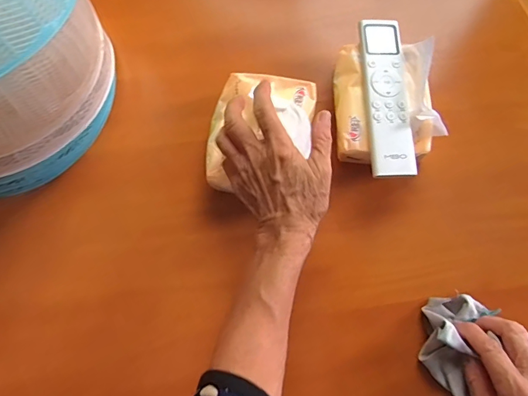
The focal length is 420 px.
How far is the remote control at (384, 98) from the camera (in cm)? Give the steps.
Opposite edges: (379, 20), (395, 177)
True size across the line of sight: about 16.4 cm
Size in pixels = sqrt((395 - 379)^2 + (177 - 20)^2) = 158 px
Depth = focal length * true size / size in pixels = 420 * 16.4 / 158 = 43.6 cm
